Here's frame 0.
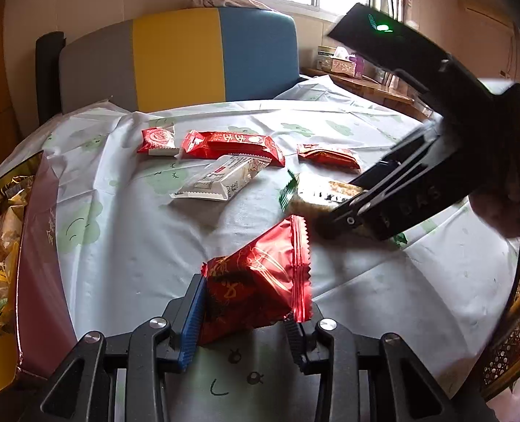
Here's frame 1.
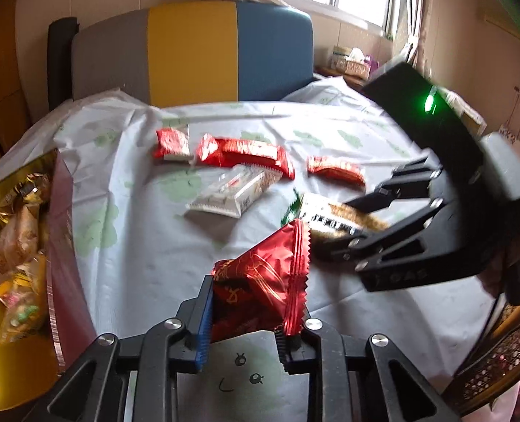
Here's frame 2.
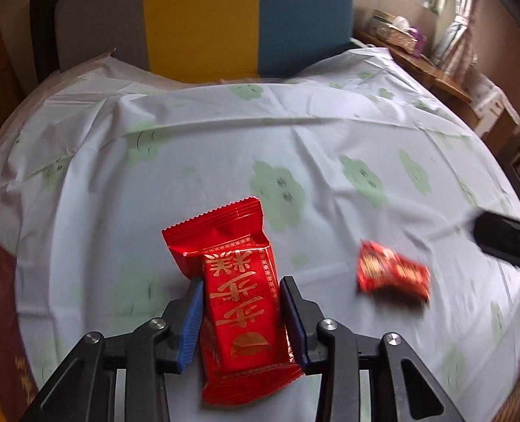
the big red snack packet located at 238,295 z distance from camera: 103 mm.
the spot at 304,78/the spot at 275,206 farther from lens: The spot at 304,78.
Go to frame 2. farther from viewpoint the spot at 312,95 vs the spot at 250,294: The spot at 312,95.
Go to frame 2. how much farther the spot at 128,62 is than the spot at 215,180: 361 mm.
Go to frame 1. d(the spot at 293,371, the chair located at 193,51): 999 mm.
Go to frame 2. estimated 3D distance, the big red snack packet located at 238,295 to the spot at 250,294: 6 mm.
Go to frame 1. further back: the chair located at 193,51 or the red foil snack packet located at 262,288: The chair.
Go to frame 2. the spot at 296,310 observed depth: 87 mm.
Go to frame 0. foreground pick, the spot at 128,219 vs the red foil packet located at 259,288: The red foil packet located at 259,288.
